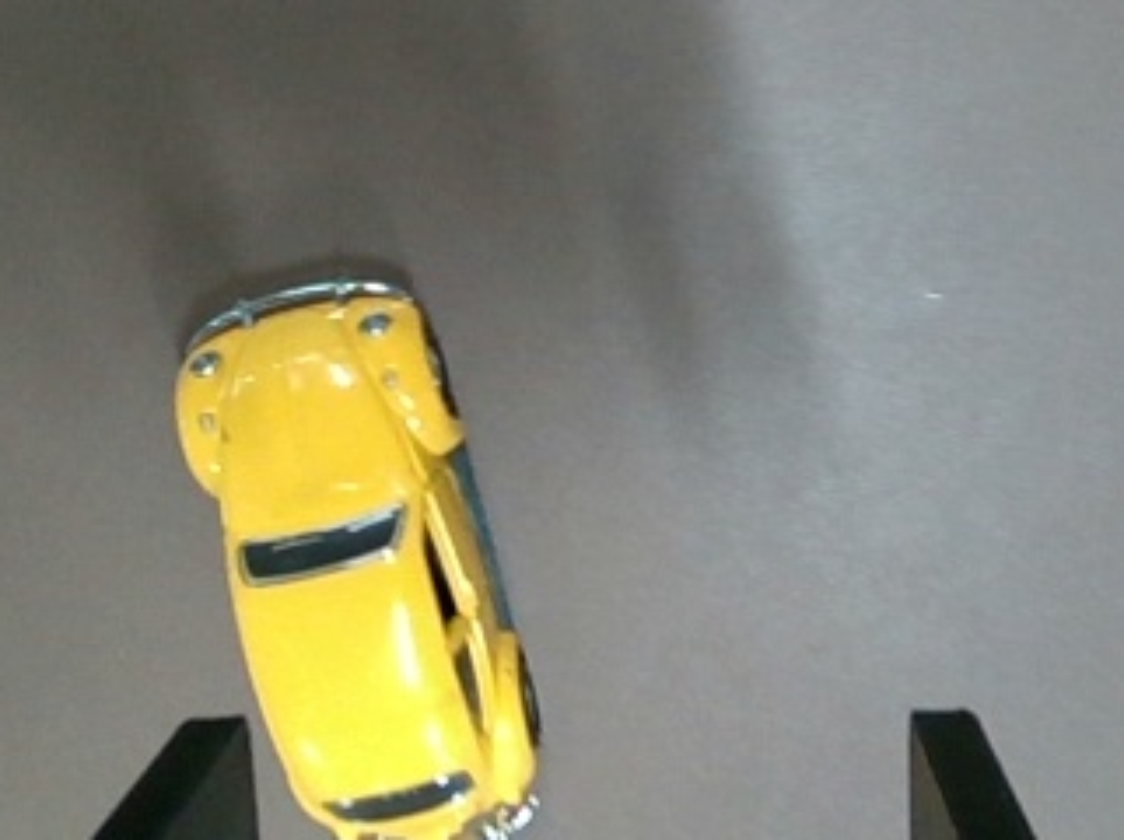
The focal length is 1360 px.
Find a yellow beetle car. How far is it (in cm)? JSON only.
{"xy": [320, 425], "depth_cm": 23.1}
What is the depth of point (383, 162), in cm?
25.0
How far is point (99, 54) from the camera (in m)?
0.245
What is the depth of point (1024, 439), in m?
0.262
